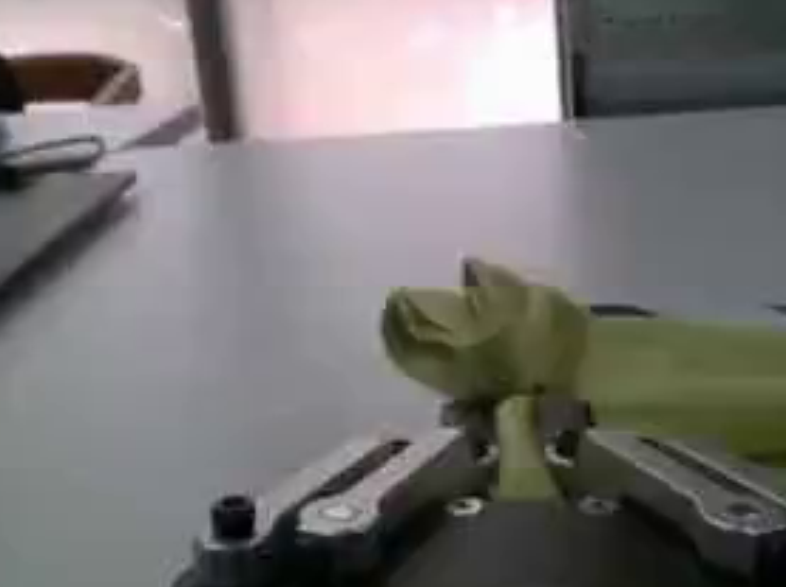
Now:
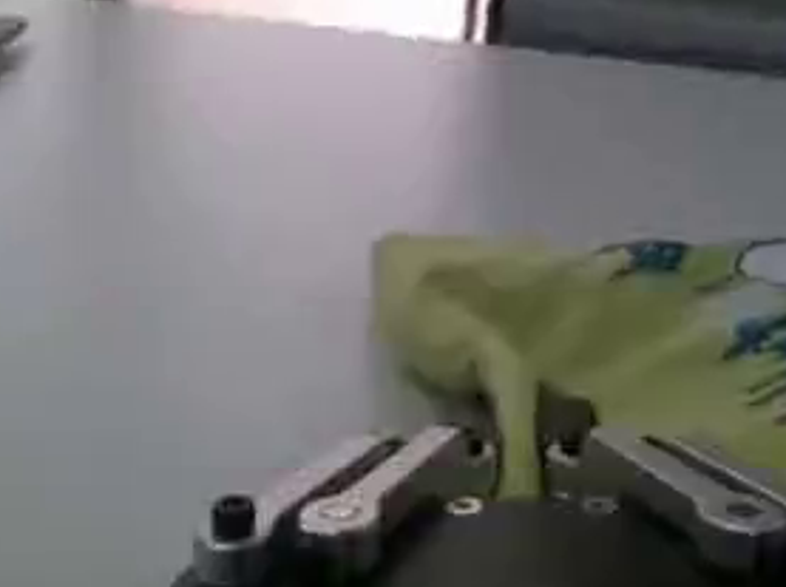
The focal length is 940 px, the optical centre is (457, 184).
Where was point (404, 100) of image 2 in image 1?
[478, 184]
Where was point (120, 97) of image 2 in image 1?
[224, 222]
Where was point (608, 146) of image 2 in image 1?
[671, 192]
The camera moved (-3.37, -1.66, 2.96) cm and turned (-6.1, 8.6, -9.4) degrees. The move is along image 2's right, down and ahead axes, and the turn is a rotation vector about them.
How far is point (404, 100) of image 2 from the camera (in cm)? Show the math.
Match in image 1: (478, 184)
Lens distortion: small
Without the rotation = (478, 184) rotated by (6.1, -8.6, 9.4) degrees = (344, 75)
Shift in x = 344 − 404 = -60 px
Pixels from centre = 344 − 457 = -113 px
Depth = (focal length × move right − pixels from centre × move ahead) / shift = (940 × (-3.37) − (-113) × 2.96) / (-60) = (-3167.8 − (-334.48)) / (-60) = -2833.32 / (-60) = 47.2 cm
